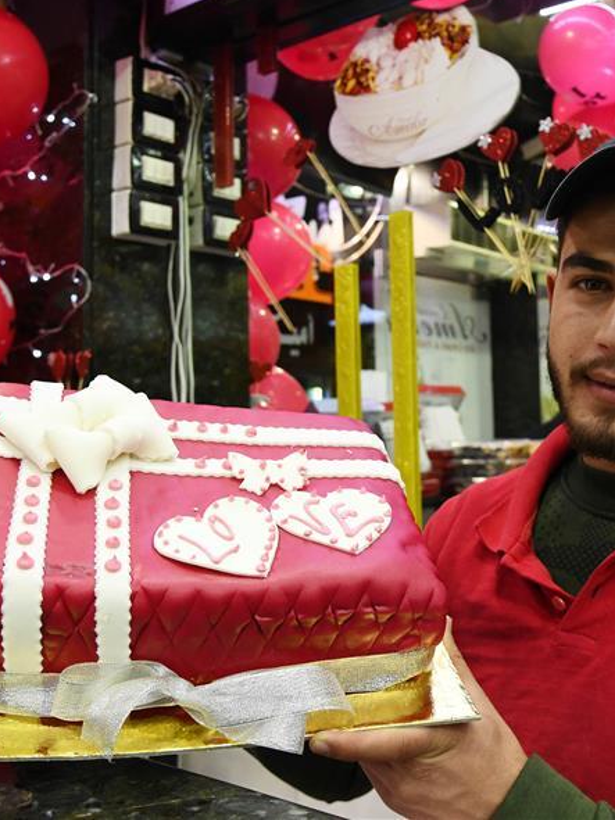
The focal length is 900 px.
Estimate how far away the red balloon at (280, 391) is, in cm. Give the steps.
Edge pixels: (250, 397), (308, 397)
Real size ≈ 23.7 cm
Size in pixels = 308 − 250 = 58 px
Distance = focal length × real size / size in pixels = 900 × 23.7 / 58 = 367.8 cm
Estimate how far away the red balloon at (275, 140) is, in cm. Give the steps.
Edge pixels: (274, 101), (274, 197)
Real size ≈ 36.2 cm
Size in pixels = 197 − 101 = 96 px
Distance = focal length × real size / size in pixels = 900 × 36.2 / 96 = 339.4 cm
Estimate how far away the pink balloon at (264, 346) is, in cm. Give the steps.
Edge pixels: (255, 303), (255, 381)
Real size ≈ 32.0 cm
Size in pixels = 381 − 303 = 78 px
Distance = focal length × real size / size in pixels = 900 × 32.0 / 78 = 369.2 cm
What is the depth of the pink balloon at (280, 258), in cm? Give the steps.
Edge pixels: (279, 202), (279, 300)
Real size ≈ 36.6 cm
Size in pixels = 300 − 202 = 98 px
Distance = focal length × real size / size in pixels = 900 × 36.6 / 98 = 336.1 cm
